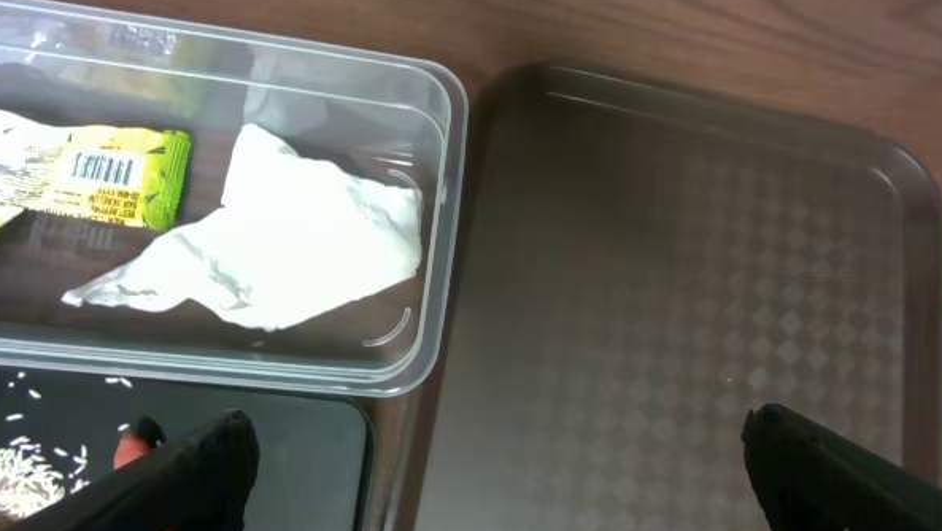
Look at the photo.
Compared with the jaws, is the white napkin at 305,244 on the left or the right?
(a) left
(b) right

a

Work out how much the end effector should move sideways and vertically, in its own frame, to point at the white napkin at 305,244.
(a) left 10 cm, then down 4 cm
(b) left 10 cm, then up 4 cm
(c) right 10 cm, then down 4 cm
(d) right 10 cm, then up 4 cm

a

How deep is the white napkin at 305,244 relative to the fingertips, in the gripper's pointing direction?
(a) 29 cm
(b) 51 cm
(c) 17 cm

c

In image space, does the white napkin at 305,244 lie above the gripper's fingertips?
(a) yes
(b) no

a

